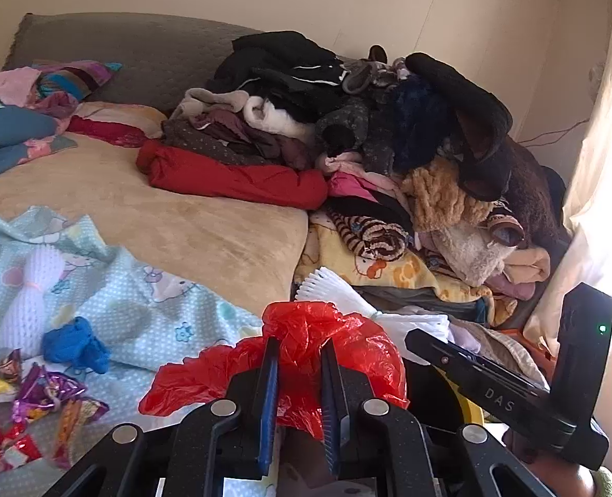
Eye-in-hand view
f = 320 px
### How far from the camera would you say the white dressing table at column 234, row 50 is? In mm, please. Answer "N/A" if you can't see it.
N/A

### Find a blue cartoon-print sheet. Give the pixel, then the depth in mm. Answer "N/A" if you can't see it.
column 99, row 274, 336 millimeters

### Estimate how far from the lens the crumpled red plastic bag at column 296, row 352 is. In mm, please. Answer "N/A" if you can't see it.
About 111 millimeters.

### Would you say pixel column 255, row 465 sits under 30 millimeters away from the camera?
no

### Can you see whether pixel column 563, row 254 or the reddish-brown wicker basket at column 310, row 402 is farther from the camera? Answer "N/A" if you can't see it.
N/A

